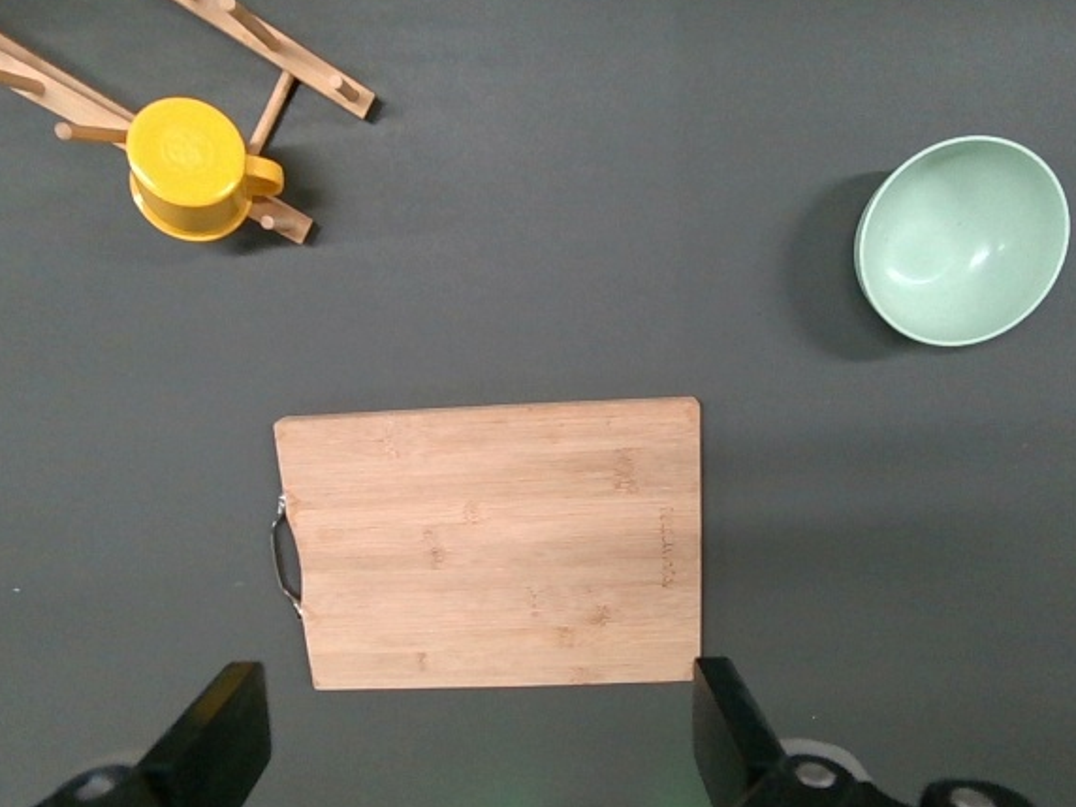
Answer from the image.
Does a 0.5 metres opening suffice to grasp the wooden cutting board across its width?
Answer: Yes.
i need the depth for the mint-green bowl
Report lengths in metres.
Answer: 0.519
